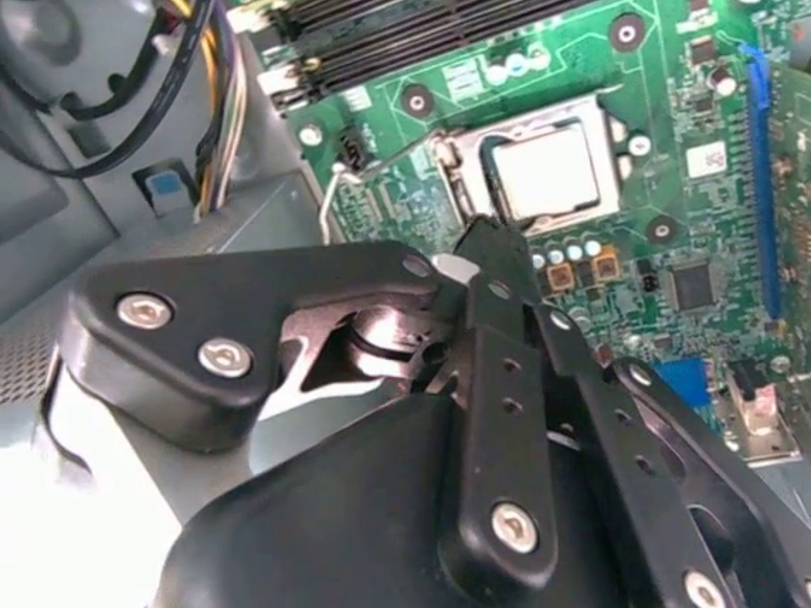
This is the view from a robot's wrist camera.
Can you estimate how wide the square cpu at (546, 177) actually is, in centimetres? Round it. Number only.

3

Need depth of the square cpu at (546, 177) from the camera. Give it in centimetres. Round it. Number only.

21

